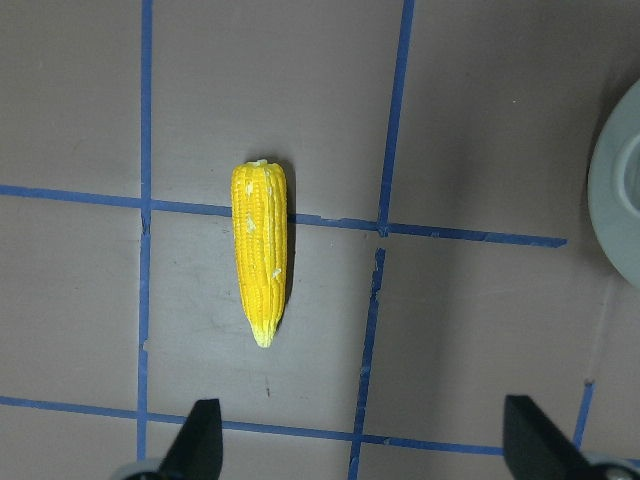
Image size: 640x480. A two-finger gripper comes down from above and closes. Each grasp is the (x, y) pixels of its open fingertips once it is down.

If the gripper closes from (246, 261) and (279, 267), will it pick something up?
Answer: No

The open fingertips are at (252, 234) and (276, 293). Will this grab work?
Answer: No

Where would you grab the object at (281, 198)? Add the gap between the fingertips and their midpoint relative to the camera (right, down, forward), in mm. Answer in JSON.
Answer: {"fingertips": [[229, 255], [298, 255]], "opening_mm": 68, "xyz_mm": [-58, 13, 454]}

